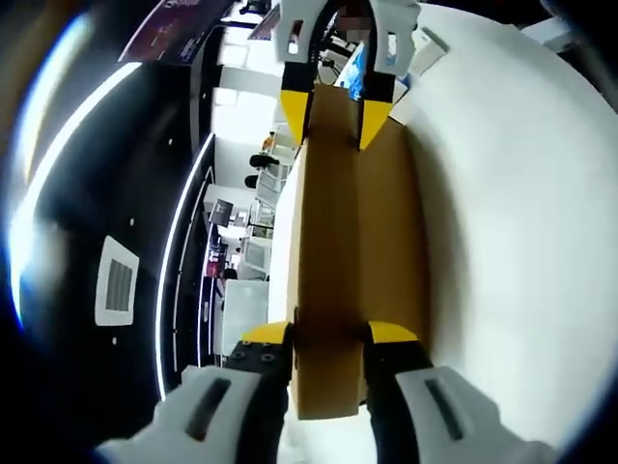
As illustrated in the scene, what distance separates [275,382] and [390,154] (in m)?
0.212

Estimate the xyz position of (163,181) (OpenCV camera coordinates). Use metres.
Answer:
(-2.940, -0.977, 2.785)

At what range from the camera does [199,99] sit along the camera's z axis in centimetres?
314.0

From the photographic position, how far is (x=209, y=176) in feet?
16.780

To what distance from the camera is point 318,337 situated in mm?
104

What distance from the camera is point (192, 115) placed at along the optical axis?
123.57 inches

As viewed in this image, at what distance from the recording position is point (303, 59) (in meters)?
0.100

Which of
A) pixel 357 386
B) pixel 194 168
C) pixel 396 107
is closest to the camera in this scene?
pixel 357 386

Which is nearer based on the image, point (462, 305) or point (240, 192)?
point (462, 305)

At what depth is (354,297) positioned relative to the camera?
0.116 meters

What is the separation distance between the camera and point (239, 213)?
144.12 inches

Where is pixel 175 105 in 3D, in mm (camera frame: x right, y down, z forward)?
(-2690, -2321, 2376)

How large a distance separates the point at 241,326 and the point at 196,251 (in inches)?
196.25

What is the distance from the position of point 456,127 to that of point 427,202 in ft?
0.288

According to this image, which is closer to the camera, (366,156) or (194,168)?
(366,156)

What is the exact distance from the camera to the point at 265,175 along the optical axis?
9.619 feet

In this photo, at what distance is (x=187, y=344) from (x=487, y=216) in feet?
19.897

